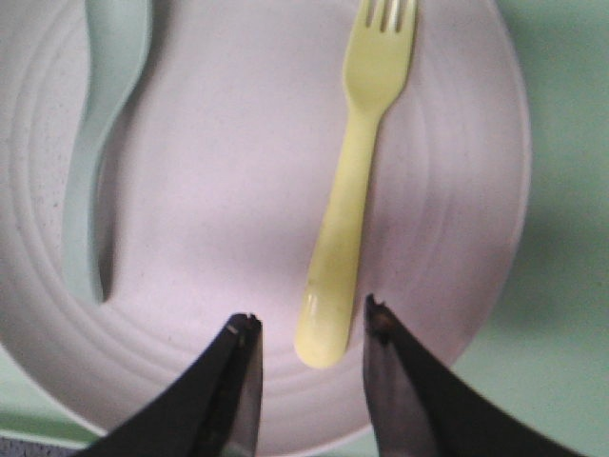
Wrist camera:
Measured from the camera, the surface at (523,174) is 16.8 centimetres away.
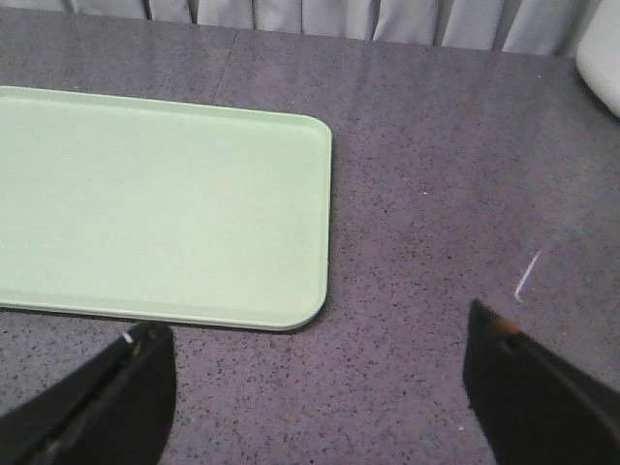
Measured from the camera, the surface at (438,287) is 37.0 centimetres away.
